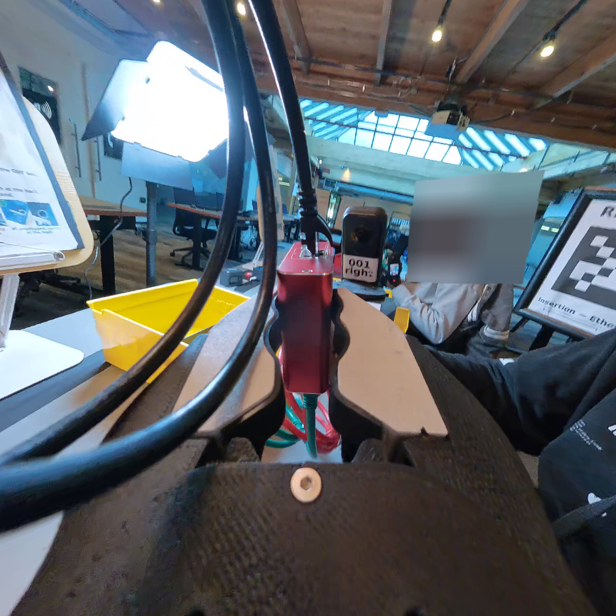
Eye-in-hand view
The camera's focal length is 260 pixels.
Between pixel (x=197, y=384) and pixel (x=21, y=481), the one closer to the camera is pixel (x=21, y=481).
Between pixel (x=80, y=183) and pixel (x=581, y=94), the one closer to the camera is pixel (x=581, y=94).
Between pixel (x=81, y=182) and pixel (x=598, y=351), the one closer to the camera is pixel (x=598, y=351).
The photo places pixel (x=457, y=135) at a depth of 408 cm.
